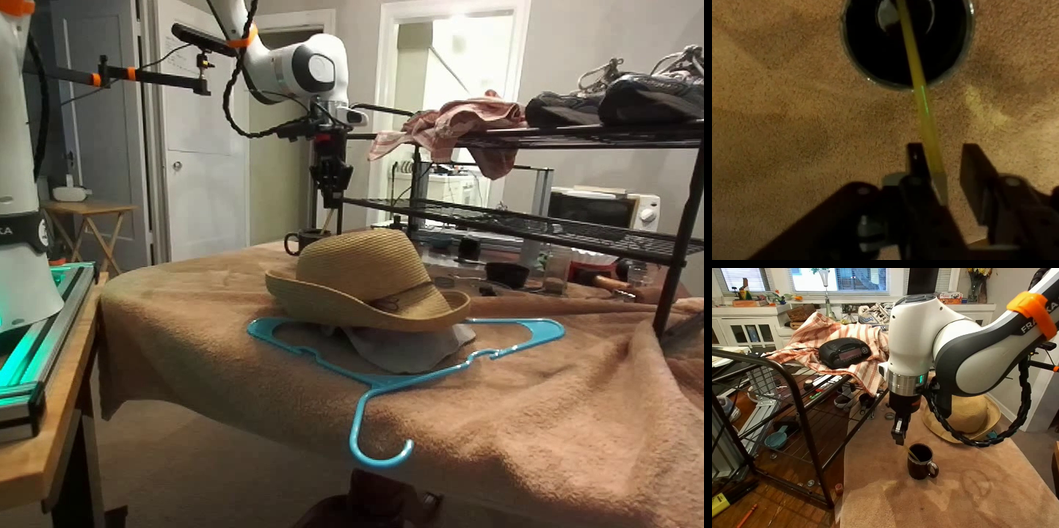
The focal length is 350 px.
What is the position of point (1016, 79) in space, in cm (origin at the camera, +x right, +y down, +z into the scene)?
(10.6, -4.1, 29.1)

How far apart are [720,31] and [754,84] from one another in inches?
1.92

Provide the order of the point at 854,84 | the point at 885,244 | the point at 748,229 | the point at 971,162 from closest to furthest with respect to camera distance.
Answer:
1. the point at 885,244
2. the point at 971,162
3. the point at 854,84
4. the point at 748,229

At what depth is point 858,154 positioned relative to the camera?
323mm

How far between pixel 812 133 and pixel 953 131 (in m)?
0.12

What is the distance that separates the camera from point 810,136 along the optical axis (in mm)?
317

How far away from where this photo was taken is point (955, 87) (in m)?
0.30

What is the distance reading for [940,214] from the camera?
10.1 cm

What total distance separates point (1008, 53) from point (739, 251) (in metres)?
0.33

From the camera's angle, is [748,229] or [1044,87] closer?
[1044,87]

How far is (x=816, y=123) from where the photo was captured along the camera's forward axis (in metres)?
0.31

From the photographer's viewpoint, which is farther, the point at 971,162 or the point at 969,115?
the point at 969,115

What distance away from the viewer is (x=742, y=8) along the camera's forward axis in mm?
277

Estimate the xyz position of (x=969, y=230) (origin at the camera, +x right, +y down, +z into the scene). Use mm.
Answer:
(84, 100, 355)

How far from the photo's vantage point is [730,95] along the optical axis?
1.001ft

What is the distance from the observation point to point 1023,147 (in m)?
0.32

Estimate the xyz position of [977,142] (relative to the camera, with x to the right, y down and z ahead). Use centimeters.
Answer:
(8.1, 1.1, 31.5)

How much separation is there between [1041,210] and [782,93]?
9.71 inches

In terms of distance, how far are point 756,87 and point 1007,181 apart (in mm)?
239

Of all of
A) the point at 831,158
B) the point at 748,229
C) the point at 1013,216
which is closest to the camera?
the point at 1013,216

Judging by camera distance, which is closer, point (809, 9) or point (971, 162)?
point (971, 162)

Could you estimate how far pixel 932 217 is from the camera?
0.10 meters

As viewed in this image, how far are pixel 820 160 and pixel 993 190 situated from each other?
0.22 metres
